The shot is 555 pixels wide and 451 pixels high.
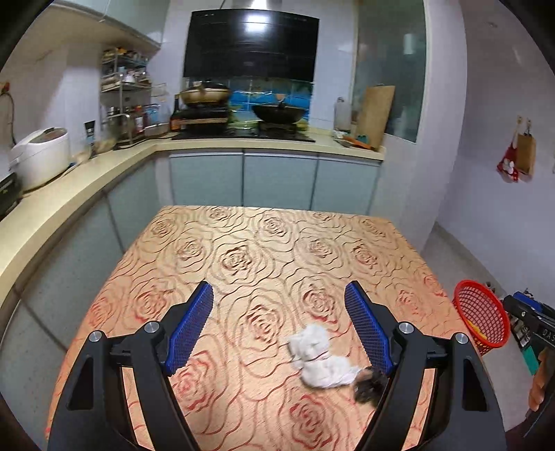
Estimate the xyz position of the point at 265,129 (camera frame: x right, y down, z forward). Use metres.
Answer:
(-0.072, -0.596, 1.162)

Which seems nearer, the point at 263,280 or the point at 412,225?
the point at 263,280

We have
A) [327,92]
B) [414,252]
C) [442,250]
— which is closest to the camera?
[414,252]

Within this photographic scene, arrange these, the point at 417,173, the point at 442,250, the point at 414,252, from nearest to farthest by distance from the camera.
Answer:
the point at 414,252 → the point at 417,173 → the point at 442,250

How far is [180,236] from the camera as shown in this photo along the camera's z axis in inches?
16.79

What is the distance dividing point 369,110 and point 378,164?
1.161 ft

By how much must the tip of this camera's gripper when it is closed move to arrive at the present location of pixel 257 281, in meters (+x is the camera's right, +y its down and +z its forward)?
(-0.032, 0.048, 0.213)

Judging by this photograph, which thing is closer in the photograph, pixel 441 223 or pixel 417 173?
pixel 417 173

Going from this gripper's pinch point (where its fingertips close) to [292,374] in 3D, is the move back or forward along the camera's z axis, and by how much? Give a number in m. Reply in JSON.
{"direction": "forward", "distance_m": 0.082}

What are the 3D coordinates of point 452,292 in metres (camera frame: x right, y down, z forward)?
(1.346, 0.478, 1.187)

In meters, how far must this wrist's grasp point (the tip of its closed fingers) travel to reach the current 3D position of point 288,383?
0.159

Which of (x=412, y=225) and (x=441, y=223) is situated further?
(x=441, y=223)

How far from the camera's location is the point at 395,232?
1.708ft

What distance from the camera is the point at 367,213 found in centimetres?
122.7

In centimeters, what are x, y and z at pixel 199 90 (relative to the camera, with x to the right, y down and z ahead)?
(-37.9, -67.9, 82.6)

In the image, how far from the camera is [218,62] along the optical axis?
99.7 centimetres

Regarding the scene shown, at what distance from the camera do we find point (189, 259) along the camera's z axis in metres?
0.370

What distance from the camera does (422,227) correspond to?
1004 mm

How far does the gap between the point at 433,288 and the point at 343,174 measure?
83.7cm

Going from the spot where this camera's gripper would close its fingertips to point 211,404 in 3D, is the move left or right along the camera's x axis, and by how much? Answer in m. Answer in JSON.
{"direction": "left", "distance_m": 0.071}

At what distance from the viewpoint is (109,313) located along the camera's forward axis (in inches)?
9.32

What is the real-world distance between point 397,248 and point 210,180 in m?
0.855

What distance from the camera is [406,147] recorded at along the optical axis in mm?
838

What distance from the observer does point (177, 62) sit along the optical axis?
99.5cm

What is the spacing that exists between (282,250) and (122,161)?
0.626m

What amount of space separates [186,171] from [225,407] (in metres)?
0.981

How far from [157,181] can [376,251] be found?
3.283 feet
